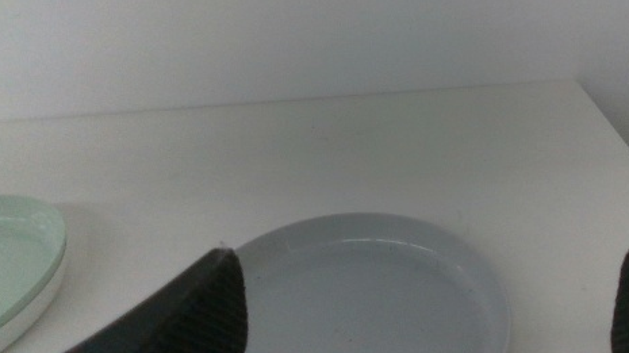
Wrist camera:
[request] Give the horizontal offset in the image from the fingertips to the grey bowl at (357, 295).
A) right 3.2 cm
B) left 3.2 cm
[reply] B
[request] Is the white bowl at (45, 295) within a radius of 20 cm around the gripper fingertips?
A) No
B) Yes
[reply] A
